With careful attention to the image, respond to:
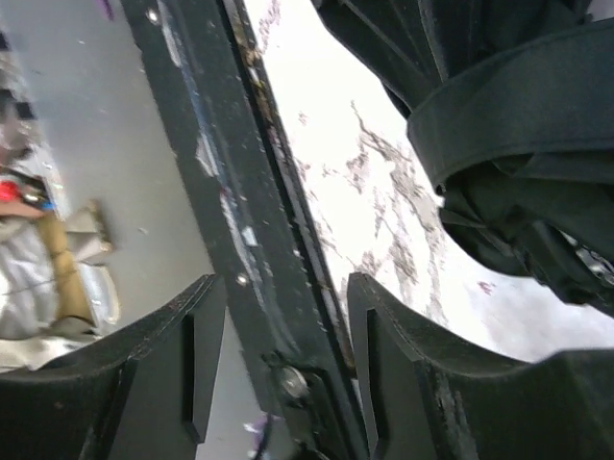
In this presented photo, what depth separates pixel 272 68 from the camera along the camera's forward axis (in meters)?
0.275

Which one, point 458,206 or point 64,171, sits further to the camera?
point 64,171

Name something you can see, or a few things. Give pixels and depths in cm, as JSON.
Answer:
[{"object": "scuffed metal rail", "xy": [248, 216], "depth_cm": 34.0}]

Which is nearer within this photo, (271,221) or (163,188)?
(271,221)

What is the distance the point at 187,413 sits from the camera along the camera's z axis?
0.102 meters

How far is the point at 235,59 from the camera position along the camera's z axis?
0.301 m

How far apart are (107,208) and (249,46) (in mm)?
369

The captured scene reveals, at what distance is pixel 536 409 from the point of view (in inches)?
1.52

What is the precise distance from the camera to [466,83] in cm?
11.7

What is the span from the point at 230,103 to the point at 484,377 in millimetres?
307

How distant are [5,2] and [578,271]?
2.767ft

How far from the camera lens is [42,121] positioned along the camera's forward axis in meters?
0.664

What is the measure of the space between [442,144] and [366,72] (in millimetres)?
119

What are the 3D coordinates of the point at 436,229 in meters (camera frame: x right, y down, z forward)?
(0.070, 0.000, 0.224)

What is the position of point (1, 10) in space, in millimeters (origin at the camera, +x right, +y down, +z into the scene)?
(-500, -359, 658)

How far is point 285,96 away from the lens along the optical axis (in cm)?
27.3

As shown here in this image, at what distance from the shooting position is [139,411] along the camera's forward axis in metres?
0.074

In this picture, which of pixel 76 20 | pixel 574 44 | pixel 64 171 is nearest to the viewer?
pixel 574 44
